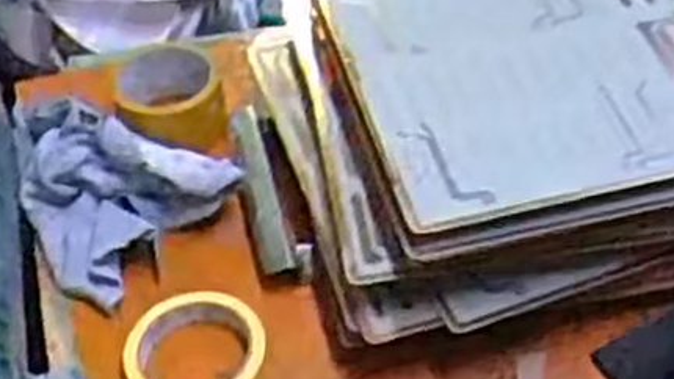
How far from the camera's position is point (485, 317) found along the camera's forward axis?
760mm

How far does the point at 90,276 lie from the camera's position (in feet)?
2.776

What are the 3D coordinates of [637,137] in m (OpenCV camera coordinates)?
(0.200, -0.035, 0.750)

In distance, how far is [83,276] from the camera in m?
0.847

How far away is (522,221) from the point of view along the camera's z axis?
728 millimetres

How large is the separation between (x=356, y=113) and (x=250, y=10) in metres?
0.340

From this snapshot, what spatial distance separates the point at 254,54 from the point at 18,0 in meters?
0.348

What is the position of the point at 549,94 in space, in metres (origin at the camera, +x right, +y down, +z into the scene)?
(0.149, -0.066, 0.788)

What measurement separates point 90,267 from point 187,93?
0.567ft

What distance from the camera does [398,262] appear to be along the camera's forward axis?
0.750 metres

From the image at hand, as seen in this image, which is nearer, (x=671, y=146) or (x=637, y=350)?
(x=637, y=350)

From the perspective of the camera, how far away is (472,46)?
83.4cm

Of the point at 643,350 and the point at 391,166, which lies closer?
the point at 643,350

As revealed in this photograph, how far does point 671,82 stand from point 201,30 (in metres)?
0.471

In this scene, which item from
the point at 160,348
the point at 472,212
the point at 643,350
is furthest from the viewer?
the point at 160,348

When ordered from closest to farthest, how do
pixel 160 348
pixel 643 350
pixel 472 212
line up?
1. pixel 643 350
2. pixel 472 212
3. pixel 160 348

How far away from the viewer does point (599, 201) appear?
2.398 ft

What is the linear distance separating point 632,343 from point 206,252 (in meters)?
0.430

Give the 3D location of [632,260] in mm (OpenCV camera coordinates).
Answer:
(200, 48, 767)

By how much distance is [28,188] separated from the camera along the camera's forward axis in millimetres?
895

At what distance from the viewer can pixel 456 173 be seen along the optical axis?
748mm

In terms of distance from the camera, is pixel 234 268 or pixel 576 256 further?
pixel 234 268

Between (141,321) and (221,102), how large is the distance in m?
0.212
